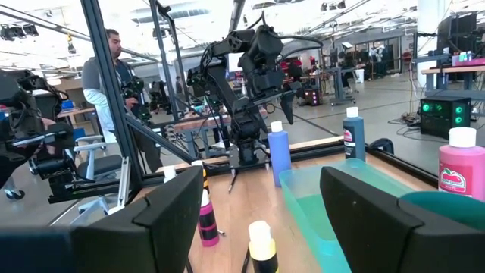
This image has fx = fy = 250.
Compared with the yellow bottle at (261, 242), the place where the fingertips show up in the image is higher.
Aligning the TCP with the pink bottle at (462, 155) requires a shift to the right.
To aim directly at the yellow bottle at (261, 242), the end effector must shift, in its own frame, down.
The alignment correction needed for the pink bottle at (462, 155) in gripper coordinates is 28.6 cm right and 8.6 cm down.
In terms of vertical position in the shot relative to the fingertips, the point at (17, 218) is further down.
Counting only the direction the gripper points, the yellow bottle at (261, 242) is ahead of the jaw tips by 14.0 cm.
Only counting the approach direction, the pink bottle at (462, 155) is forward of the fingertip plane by 20.2 cm.
